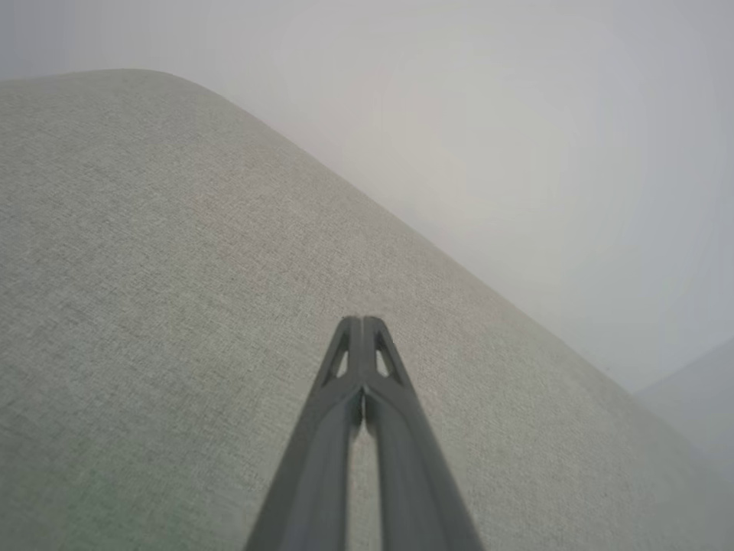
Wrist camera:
I need the actual distance from the spot at pixel (x=653, y=102) to the spot at pixel (x=169, y=381), not the on-screen one. Tell me briefly.
Around 62.8cm, point to point.
What's nearer the camera in this picture, the spot at pixel (x=34, y=400) or the spot at pixel (x=429, y=272)? Tell me briefly.
The spot at pixel (x=34, y=400) is nearer.
Measure how far the spot at pixel (x=34, y=400) and the spot at pixel (x=310, y=265) are from each other. Tell me briefly.
roughly 17.1cm
The spot at pixel (x=169, y=381) is how far from the camera? Tell me briefly.
Maybe 17.0cm.
what's the real distance the spot at pixel (x=459, y=175) to the spot at pixel (x=519, y=324)
Tell me briefly.
~26.8cm
depth from camera for the spot at pixel (x=459, y=175)
Tell me briefly.
The camera is 58.0cm from the spot at pixel (x=459, y=175).
How do the spot at pixel (x=519, y=324) and the spot at pixel (x=310, y=265) compare, which is closer to the camera? Tell me briefly.
It looks like the spot at pixel (x=310, y=265) is nearer.
